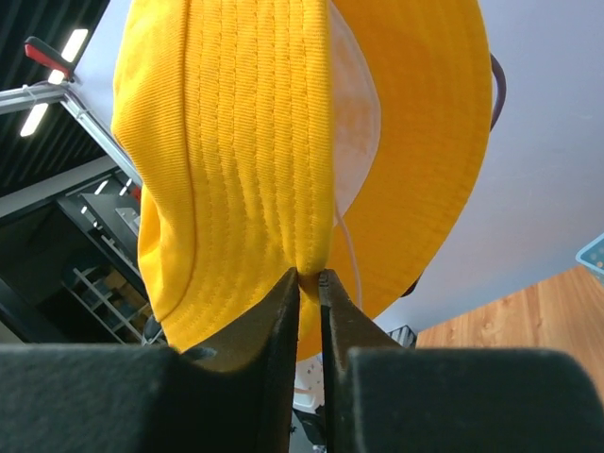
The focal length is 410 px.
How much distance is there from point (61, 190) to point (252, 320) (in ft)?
16.060

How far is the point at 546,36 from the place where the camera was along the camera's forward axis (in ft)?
1.898

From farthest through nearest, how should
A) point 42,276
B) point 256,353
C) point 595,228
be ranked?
point 42,276 → point 595,228 → point 256,353

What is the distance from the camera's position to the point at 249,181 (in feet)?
0.475

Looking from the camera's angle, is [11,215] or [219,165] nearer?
[219,165]

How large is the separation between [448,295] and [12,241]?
188.84 inches

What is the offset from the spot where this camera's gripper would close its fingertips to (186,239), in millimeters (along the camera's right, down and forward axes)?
(-49, -14, 15)

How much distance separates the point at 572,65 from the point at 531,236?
0.294m

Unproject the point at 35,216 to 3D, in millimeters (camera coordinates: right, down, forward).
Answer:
(-2841, -107, 4499)

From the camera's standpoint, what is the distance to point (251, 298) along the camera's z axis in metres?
0.165

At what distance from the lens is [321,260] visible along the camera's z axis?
0.475ft

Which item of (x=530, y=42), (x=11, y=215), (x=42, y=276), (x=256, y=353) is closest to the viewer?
(x=256, y=353)

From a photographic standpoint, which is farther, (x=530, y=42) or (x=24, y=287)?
(x=24, y=287)

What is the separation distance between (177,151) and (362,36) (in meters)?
0.087

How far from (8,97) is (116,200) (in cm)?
29.6

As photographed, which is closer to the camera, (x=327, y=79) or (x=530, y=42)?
(x=327, y=79)

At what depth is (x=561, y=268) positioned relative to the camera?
2.345ft

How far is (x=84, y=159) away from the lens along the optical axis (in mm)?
4445

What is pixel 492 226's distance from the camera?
73.6 cm

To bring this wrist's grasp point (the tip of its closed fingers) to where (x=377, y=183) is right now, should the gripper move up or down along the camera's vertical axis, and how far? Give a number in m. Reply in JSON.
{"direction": "up", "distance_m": 0.038}

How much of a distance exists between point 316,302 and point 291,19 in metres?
0.095

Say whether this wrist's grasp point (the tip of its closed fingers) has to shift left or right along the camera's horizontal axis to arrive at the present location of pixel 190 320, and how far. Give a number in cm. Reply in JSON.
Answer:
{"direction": "left", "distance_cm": 5.2}

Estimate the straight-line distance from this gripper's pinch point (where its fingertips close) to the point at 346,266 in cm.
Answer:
3.8

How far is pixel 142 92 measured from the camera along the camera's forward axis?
0.490 feet

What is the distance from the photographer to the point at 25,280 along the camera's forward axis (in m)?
4.321

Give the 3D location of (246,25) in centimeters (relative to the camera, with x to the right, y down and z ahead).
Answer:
(-1.8, -6.8, 13.7)

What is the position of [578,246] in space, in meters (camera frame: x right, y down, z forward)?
(0.494, 0.036, 0.689)
